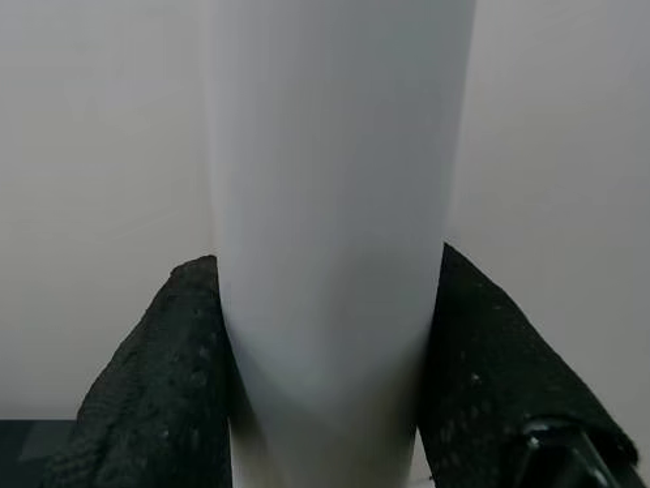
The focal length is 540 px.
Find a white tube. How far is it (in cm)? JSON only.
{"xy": [338, 20], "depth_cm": 5.4}
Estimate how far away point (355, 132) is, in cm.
5.6
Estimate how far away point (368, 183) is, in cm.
5.8
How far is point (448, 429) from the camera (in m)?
0.07
